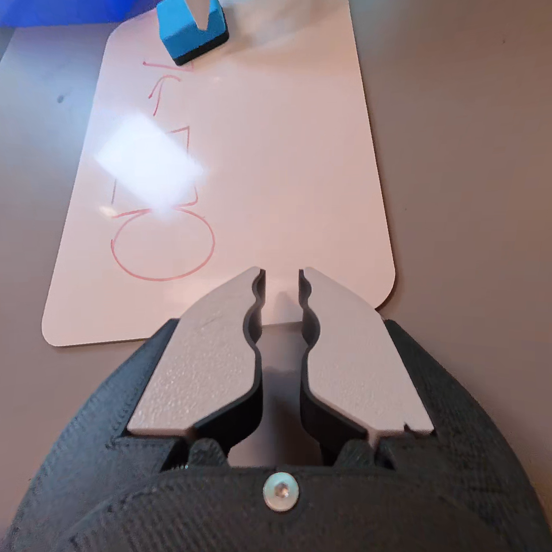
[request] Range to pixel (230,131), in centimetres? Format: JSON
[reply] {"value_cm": 21.4}
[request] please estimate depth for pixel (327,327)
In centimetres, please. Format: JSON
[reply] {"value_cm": 9.0}
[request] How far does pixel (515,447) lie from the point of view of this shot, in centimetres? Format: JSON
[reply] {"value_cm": 10.7}
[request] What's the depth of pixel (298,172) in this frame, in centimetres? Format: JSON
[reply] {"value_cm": 18.3}
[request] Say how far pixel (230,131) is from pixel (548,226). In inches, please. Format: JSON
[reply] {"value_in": 7.6}
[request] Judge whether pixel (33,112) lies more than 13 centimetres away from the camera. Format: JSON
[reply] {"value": true}
